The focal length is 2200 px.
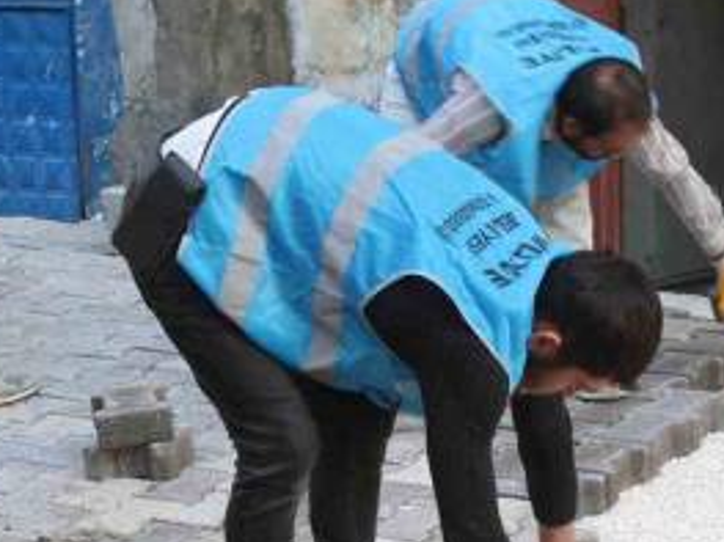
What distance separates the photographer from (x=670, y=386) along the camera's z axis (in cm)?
692

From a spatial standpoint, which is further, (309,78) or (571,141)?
(309,78)

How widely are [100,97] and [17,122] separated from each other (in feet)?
1.68

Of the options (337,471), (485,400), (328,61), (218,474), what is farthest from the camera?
(328,61)

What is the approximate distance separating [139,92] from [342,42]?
3.86 feet

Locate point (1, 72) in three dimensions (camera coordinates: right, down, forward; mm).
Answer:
(-1658, -911, 10144)

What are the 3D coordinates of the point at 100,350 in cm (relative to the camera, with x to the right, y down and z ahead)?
(-95, 29, 799)

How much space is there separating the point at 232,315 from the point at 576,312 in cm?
72

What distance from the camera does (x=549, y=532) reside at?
4646 mm

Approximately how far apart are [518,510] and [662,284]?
335 centimetres

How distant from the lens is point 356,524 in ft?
15.3

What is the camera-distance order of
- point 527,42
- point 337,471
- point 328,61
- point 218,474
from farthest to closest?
point 328,61 > point 218,474 > point 527,42 > point 337,471

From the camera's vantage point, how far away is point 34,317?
850cm

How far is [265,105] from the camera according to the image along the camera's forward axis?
14.4 feet

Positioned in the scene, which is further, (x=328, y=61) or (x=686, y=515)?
(x=328, y=61)

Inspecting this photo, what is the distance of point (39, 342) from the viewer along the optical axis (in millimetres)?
8143

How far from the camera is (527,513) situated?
597 cm

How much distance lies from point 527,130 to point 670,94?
402 centimetres

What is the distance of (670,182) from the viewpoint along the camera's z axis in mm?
6297

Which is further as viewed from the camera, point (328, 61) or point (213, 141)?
point (328, 61)

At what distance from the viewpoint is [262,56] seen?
9.25 metres

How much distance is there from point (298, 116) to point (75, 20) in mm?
5739

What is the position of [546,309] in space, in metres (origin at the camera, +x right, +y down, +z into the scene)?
(0.33, 0.07, 3.98)
